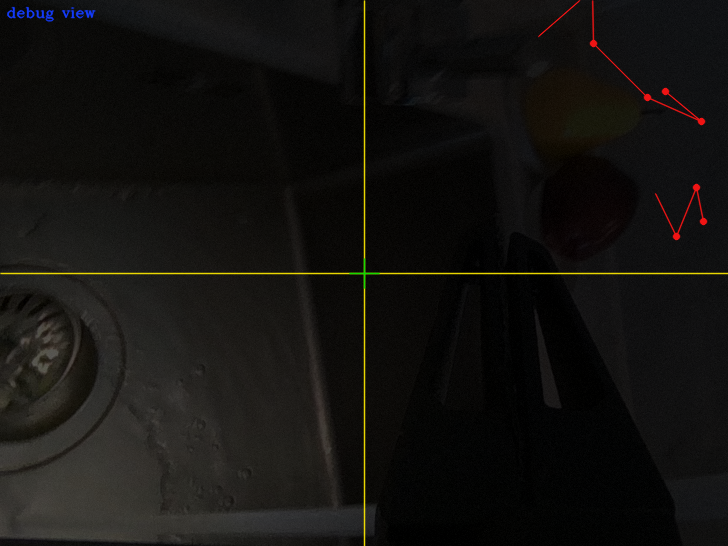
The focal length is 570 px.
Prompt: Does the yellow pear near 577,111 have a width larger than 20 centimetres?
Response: nope

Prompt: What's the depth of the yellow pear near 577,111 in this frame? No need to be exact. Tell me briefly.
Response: In this image, the depth of the yellow pear near 577,111 is roughly 48 centimetres.

